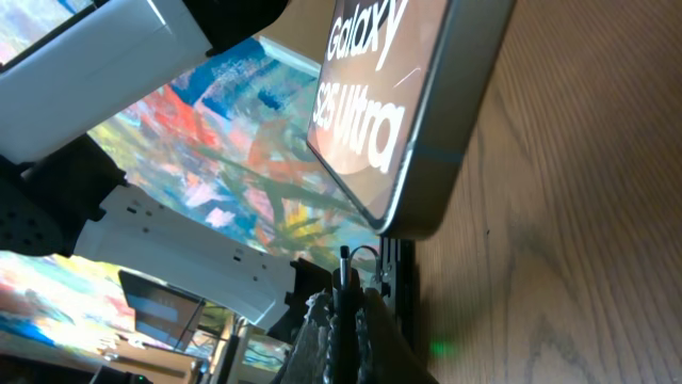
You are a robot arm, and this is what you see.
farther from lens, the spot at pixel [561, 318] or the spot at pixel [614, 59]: the spot at pixel [614, 59]
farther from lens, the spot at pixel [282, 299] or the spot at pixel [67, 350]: the spot at pixel [67, 350]
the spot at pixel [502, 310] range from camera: 0.309 m
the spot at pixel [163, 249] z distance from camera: 0.310 m
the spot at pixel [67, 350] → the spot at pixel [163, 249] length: 4.248 m
